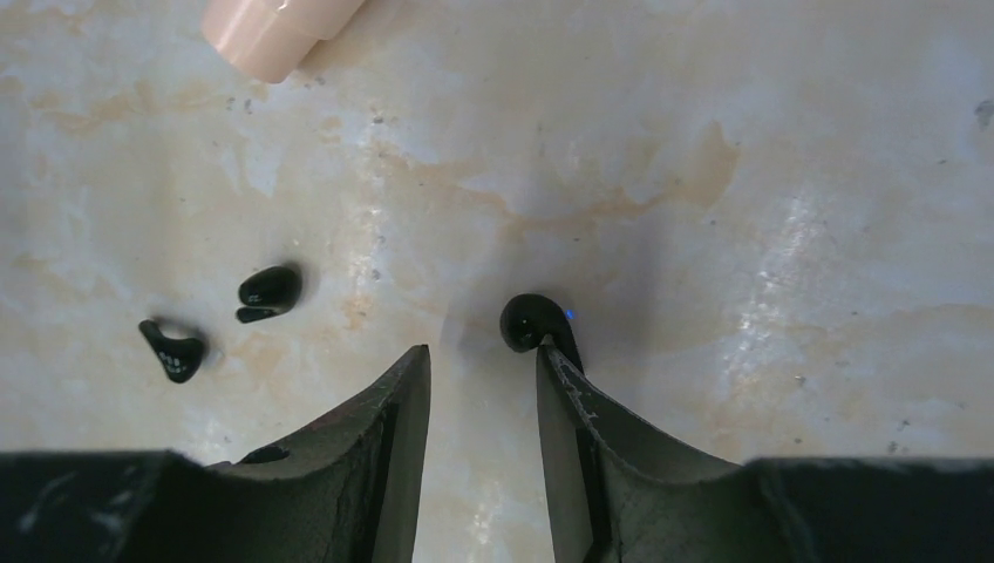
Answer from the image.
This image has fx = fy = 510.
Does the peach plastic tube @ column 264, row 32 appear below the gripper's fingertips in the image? no
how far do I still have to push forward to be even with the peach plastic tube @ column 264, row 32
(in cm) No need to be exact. 5
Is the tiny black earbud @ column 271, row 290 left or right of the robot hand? left
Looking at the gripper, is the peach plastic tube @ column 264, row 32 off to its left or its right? left
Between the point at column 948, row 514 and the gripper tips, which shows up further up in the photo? the gripper tips
